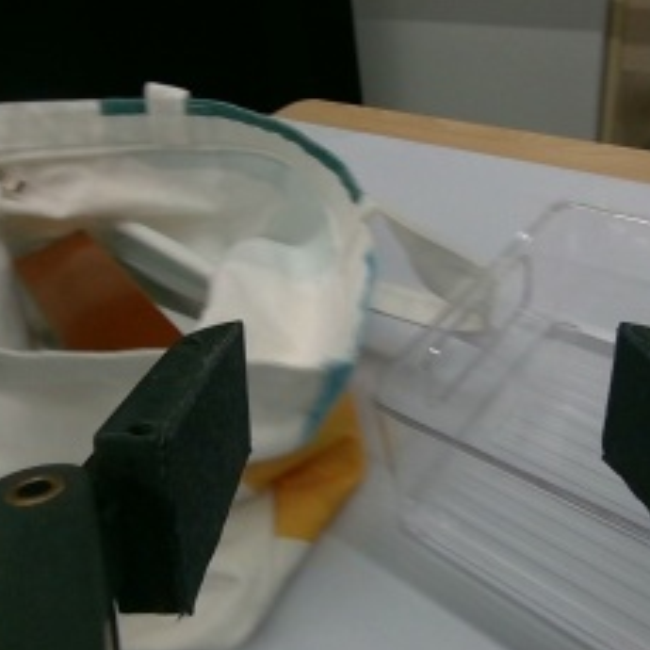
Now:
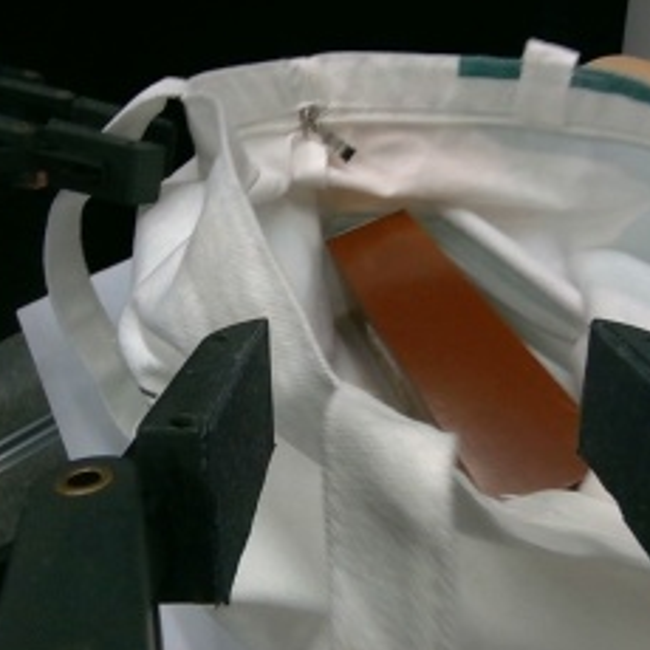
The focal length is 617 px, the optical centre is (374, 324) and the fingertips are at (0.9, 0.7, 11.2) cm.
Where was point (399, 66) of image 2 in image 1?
[51, 111]
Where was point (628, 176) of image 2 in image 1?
[252, 178]
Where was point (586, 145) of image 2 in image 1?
[214, 158]
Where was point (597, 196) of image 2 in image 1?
[236, 197]
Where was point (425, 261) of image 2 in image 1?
[104, 270]
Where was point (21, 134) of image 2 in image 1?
out of view
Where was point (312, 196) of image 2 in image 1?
out of view
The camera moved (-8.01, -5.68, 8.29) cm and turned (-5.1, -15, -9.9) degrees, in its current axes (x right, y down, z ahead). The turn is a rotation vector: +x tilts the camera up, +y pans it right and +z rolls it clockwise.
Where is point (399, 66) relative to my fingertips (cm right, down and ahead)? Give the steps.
Match in image 1: (51, 111)
Lens distortion: small
Corrected for the turn = (51, 111) rotated by (5.1, 15, 9.9) degrees = (270, 32)
Parallax in x = 270 - 399 = -129 px
Pixels from centre = 270 - 374 = -104 px
Depth = (focal length * move right - pixels from centre * move ahead) / parallax = (617 * (-8.01) - (-104) * 8.29) / (-129) = (-4942.17 - (-862.16)) / (-129) = -4080.01 / (-129) = 31.6 cm
Right of the camera = (x - centre x) * depth / focal length = (399 - 374) * 31.6 / 617 = 1.3 cm
Down from the camera = (y - centre y) * depth / focal length = (66 - 324) * 31.6 / 617 = -13.2 cm
Offset = (right, down, depth) - fingertips = (1.3, -13.2, 31.6) - (0.9, 0.7, 11.2) = (0.4, -13.9, 20.4) cm
Would the fingertips close on that exact spot? no
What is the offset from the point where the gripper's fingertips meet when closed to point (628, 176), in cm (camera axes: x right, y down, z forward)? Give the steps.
Match in image 1: (252, 178)
Lens distortion: small
Corrected for the turn = (252, 178) rotated by (5.1, 15, 9.9) degrees = (445, 115)
Parallax in x = 445 - 628 = -183 px
Pixels from centre = 445 - 374 = 71 px
Depth = (focal length * move right - pixels from centre * move ahead) / parallax = (617 * (-8.01) - 71 * 8.29) / (-183) = (-4942.17 - 588.59) / (-183) = -5530.76 / (-183) = 30.2 cm
Right of the camera = (x - centre x) * depth / focal length = (628 - 374) * 30.2 / 617 = 12.4 cm
Down from the camera = (y - centre y) * depth / focal length = (176 - 324) * 30.2 / 617 = -7.2 cm
Offset = (right, down, depth) - fingertips = (12.4, -7.2, 30.2) - (0.9, 0.7, 11.2) = (11.5, -7.9, 19.0) cm
Would the fingertips close on that exact spot? no
